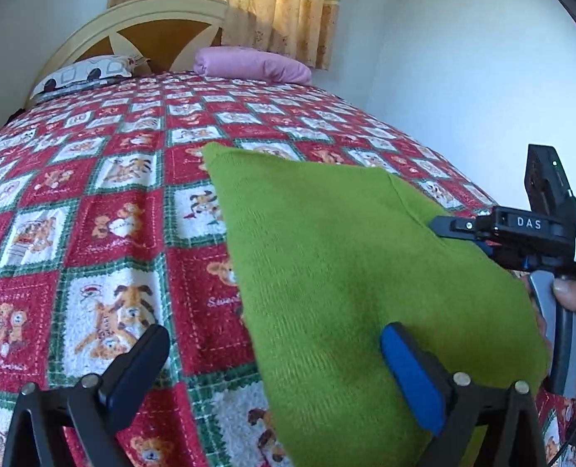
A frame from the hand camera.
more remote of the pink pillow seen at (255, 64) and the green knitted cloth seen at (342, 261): The pink pillow.
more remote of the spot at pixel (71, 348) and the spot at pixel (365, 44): The spot at pixel (365, 44).
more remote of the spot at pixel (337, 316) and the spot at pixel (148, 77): The spot at pixel (148, 77).
